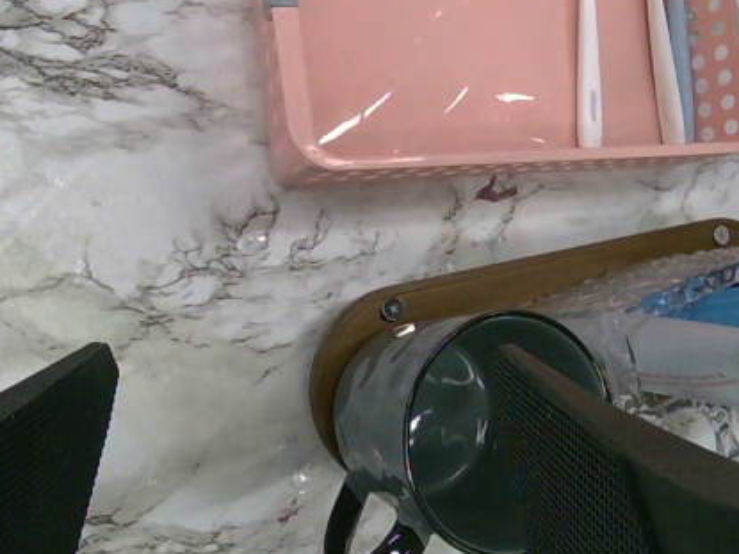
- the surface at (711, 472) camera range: 3.3 in.
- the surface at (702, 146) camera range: 13.5 in.
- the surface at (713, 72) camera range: 16.6 in.
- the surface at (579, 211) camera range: 16.4 in.
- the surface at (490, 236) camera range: 15.5 in.
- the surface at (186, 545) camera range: 12.6 in.
